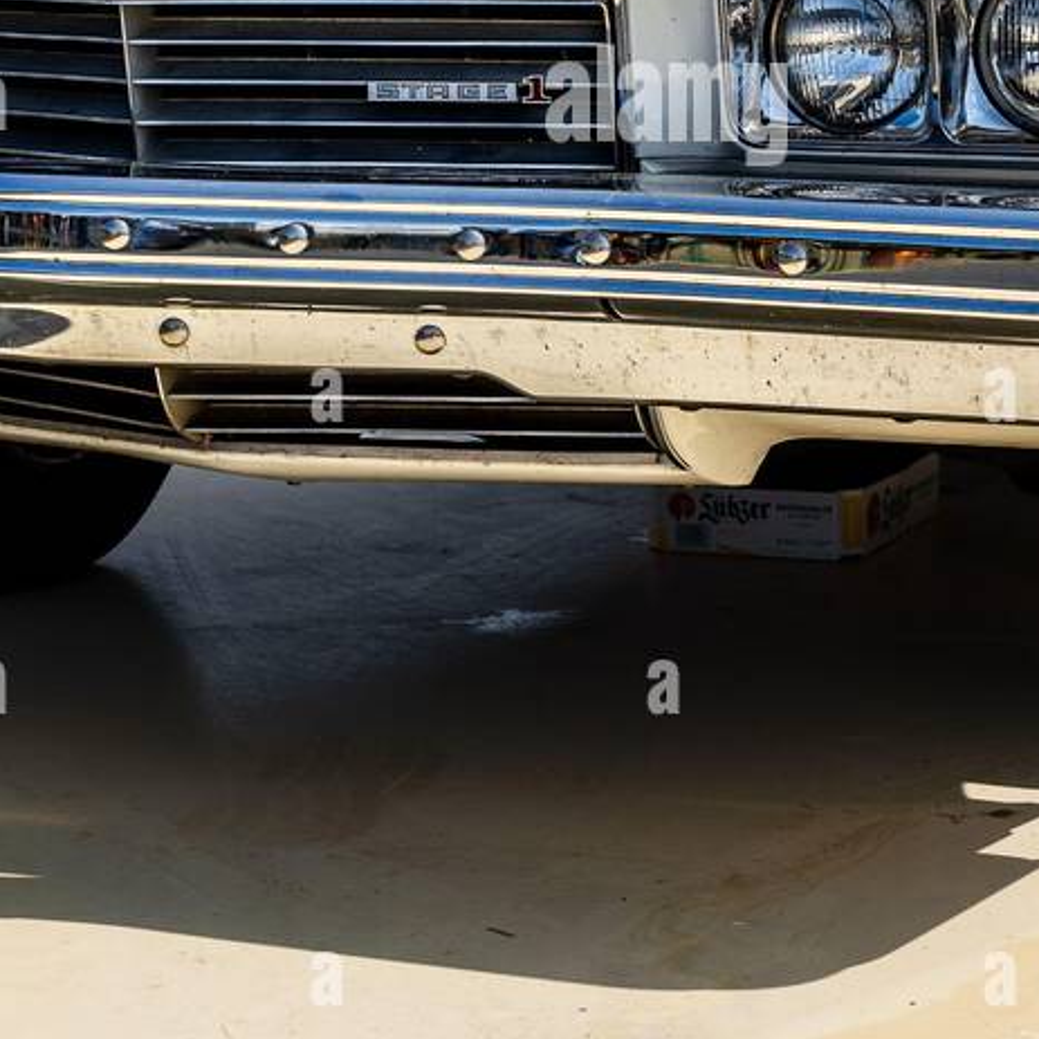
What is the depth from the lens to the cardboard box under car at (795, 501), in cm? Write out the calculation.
Edges: (653, 506), (934, 506)
Real size across the view ~ 35.9 cm
Size in pixels = 934 - 653 = 281 px
Focal length ~ 3020 px
Distance = focal length * real size / size in pixels = 3020 * 35.9 / 281 = 385.8 cm
